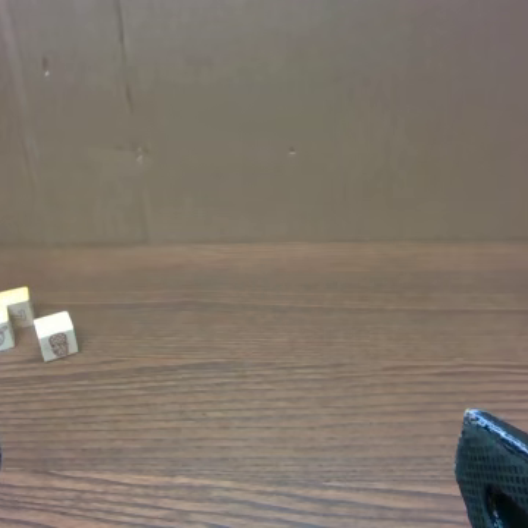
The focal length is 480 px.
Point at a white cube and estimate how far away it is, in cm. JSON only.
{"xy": [55, 324], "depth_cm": 42.3}
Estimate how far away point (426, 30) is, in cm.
50.8
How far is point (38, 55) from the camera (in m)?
0.563
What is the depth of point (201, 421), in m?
0.351
